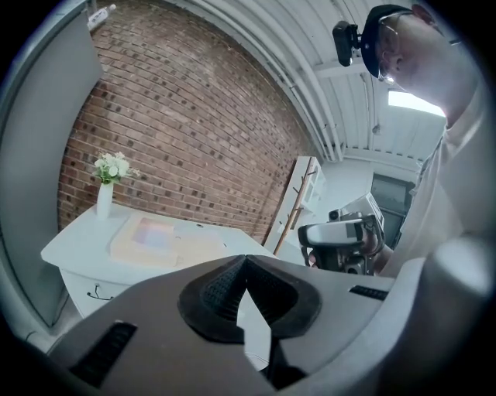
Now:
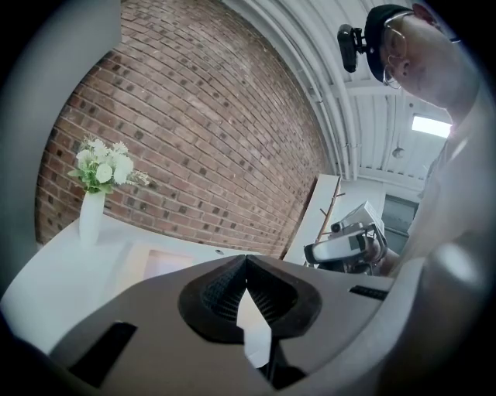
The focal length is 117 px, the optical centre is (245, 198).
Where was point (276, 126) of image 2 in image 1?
[243, 117]
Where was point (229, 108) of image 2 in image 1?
[196, 110]
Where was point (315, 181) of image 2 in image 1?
[294, 163]
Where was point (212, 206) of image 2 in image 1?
[191, 190]
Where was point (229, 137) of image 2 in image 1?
[198, 134]
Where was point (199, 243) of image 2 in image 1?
[184, 219]
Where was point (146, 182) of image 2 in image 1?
[138, 175]
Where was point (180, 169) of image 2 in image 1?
[163, 164]
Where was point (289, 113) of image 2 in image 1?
[257, 103]
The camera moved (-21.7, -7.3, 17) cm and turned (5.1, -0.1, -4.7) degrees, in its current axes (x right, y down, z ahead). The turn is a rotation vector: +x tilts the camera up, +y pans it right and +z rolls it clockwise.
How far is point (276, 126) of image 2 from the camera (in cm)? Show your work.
Match in image 1: (243, 117)
Lens distortion: too large to triangulate
Depth by eye ≈ 86.2 cm
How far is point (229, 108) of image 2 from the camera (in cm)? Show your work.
Match in image 1: (196, 110)
Lens distortion: too large to triangulate
Depth by eye ≈ 60.1 cm
